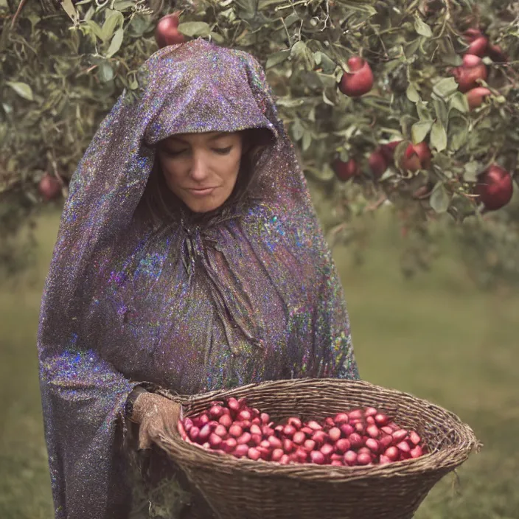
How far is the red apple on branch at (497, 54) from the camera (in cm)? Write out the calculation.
Endpoints: (487, 55), (505, 55)
True span ≈ 6.1 cm
Span in pixels = 505 - 487 = 18 px
Focal length ≈ 980 px
Distance = focal length · true span / span in pixels = 980 · 6.1 / 18 = 332.1 cm
